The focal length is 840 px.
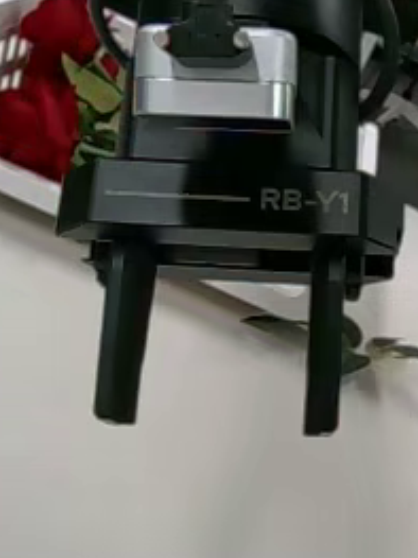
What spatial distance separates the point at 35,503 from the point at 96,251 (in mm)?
210

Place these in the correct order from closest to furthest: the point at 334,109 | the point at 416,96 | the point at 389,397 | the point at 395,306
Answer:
the point at 334,109 < the point at 389,397 < the point at 395,306 < the point at 416,96

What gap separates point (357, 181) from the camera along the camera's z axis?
243mm

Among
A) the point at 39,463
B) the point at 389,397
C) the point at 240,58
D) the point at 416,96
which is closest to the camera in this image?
the point at 240,58

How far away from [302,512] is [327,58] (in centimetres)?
32.1

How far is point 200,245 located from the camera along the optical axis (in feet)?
0.88

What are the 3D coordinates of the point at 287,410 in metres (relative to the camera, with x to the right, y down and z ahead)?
(0.056, 0.092, 0.588)

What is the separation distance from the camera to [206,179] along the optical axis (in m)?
0.25

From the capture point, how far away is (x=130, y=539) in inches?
17.59

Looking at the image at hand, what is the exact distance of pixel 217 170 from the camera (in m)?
0.25

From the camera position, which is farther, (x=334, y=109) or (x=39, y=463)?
(x=39, y=463)

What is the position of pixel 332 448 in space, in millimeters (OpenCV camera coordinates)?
(85, 116, 571)

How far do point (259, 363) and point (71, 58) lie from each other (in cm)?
31.5

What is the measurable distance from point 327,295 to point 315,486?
0.960 feet

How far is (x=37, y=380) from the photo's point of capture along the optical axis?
1.719 feet

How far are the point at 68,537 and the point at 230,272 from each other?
207 millimetres

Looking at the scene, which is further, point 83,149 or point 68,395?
point 83,149

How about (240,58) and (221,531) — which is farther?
(221,531)

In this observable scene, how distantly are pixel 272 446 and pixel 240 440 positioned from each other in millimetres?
22

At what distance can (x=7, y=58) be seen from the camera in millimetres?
780

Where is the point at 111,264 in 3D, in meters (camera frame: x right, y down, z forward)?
(-0.031, -0.005, 0.275)

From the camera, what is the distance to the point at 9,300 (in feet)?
1.91

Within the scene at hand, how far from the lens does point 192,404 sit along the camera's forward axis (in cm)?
55.7
